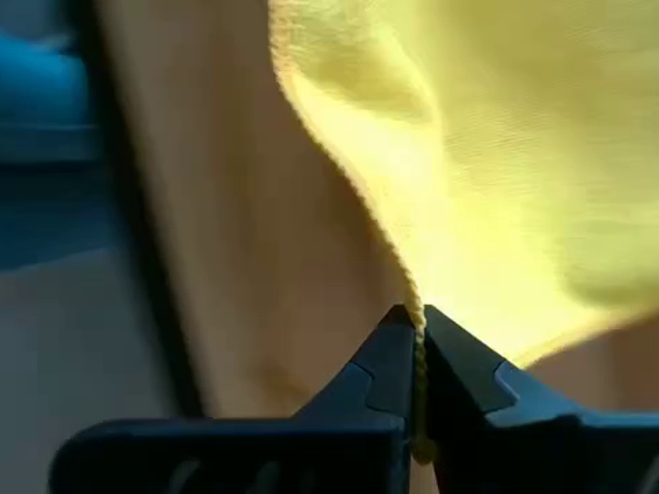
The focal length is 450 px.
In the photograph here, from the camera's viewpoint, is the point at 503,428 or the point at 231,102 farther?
the point at 231,102

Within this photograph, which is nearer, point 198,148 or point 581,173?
point 581,173

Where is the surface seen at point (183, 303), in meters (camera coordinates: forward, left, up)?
(0.216, 0.068, -0.027)

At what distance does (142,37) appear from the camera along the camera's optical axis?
0.642 ft

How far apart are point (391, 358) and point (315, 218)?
12.7 centimetres

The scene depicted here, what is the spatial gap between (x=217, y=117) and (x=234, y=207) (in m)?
0.039

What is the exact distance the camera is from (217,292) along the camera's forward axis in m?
0.212

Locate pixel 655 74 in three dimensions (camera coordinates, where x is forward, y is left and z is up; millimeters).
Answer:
(159, -126, 67)

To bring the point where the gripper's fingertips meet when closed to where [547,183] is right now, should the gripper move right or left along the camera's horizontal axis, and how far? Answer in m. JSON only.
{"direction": "right", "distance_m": 0.064}

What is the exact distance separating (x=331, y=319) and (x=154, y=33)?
14.4 cm

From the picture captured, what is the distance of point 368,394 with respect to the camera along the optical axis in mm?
63

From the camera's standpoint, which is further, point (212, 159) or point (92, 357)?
point (92, 357)

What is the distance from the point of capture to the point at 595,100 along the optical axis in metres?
0.165

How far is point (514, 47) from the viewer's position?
0.542 feet

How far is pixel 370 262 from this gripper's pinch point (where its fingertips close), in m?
0.090

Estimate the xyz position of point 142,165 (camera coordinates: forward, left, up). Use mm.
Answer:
(206, 82, 36)

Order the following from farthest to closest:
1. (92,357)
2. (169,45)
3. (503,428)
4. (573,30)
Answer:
(92,357), (169,45), (573,30), (503,428)

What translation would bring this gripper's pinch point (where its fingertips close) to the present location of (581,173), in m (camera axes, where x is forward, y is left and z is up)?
(0.060, -0.078, 0.048)

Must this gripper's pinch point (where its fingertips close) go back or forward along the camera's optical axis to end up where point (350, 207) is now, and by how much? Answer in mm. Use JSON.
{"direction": "forward", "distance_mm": 86}

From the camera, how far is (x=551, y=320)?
166mm

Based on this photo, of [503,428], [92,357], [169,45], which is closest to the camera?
[503,428]

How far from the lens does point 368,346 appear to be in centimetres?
8.1

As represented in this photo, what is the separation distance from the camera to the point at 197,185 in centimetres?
20.4

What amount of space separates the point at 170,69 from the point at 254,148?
0.158ft

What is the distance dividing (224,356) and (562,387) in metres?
0.158

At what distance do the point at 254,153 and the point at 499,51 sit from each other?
0.108 meters

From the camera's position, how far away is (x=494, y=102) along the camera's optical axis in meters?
0.168
